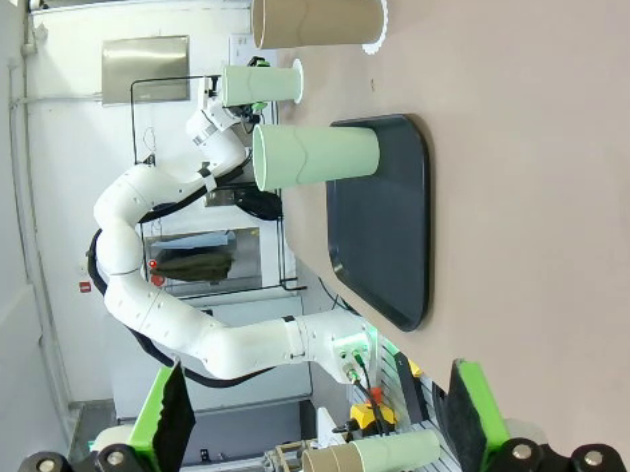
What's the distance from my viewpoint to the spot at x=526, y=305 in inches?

Roughly 15.0 inches.

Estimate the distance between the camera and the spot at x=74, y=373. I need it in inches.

Roughly 165.9 inches.

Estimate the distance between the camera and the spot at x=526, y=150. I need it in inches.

Roughly 14.4 inches.

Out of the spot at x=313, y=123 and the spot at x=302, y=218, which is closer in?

The spot at x=313, y=123.

